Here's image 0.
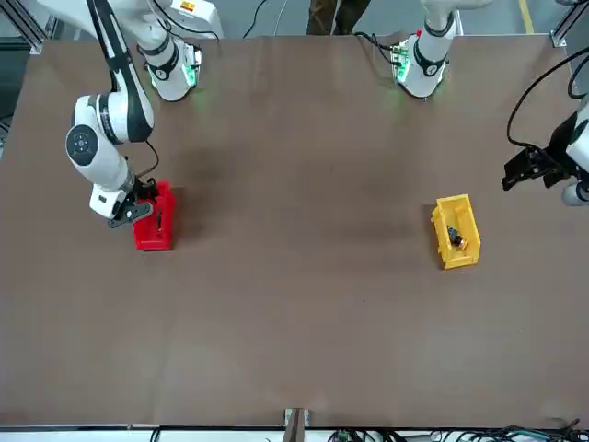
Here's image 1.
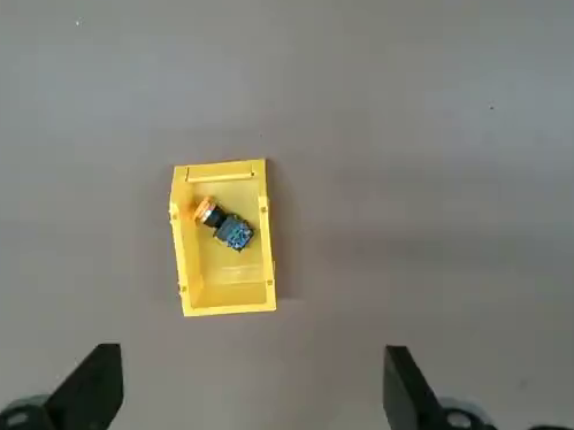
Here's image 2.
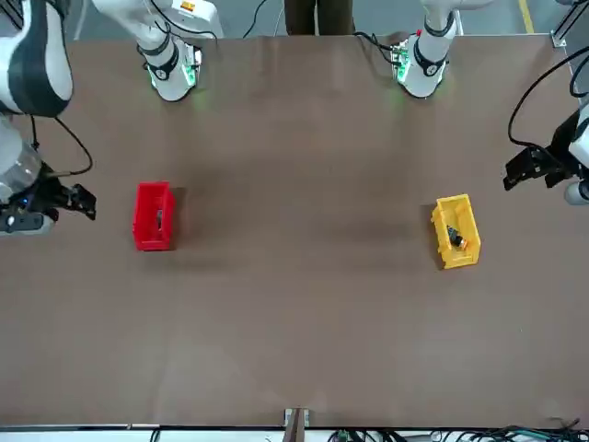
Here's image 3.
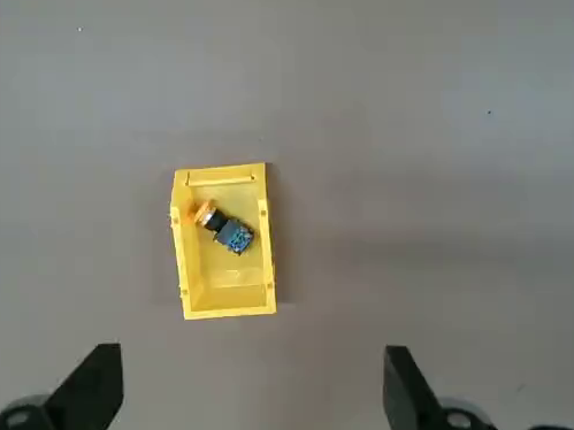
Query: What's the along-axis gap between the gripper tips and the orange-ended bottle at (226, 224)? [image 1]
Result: 417 mm
